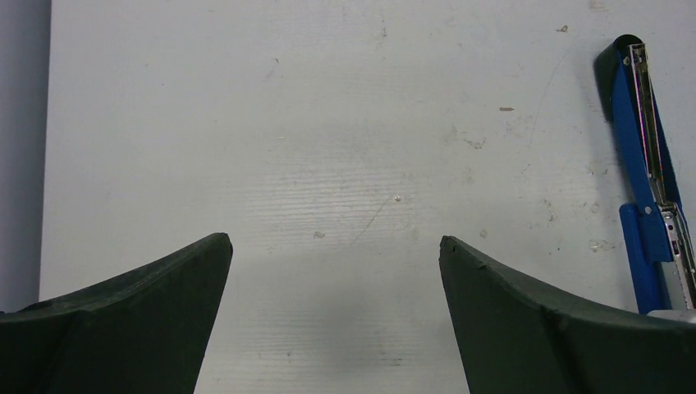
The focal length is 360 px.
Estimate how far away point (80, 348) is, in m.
0.066
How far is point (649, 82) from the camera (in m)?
0.281
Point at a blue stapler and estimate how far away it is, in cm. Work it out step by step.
Position in the image: (653, 222)
Edges: (618, 38), (671, 308)
Size in the image = sqrt((671 - 618)^2 + (308 - 38)^2) = 275 px
Actual size: about 22.1 cm
Distance = focal length * actual size / size in the image = 360 * 22.1 / 275 = 28.9 cm
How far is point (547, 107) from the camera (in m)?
0.308
